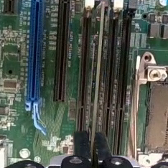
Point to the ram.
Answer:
[99,46]

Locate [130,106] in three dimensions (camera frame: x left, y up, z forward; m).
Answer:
(-0.036, -0.017, 0.229)

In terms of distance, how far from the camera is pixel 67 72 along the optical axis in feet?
0.72

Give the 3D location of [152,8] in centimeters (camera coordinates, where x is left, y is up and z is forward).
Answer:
(-5.3, 5.9, 21.8)

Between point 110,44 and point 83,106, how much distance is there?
52 millimetres

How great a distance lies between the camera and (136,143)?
8.99 inches

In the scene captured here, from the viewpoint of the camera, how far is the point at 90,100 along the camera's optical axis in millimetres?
224

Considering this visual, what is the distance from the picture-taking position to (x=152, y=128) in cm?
23.3

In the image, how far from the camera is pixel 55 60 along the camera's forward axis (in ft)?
0.71

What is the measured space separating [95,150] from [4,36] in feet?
0.40

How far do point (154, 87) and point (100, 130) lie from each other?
0.177 feet

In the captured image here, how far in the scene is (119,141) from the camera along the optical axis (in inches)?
9.10

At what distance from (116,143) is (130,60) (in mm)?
67

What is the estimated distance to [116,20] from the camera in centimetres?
21.3

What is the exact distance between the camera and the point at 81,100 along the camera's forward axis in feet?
0.73

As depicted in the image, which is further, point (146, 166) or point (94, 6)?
point (146, 166)
